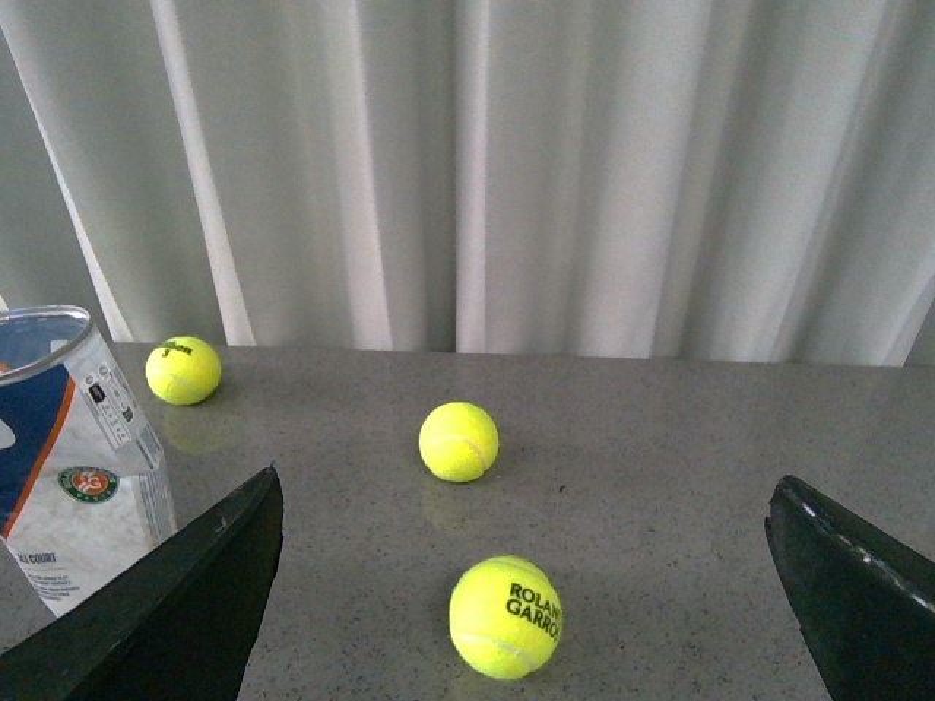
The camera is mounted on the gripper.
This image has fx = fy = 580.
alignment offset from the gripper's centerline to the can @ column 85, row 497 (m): 0.189 to the left, 0.124 down
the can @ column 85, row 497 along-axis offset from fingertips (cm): 12.6
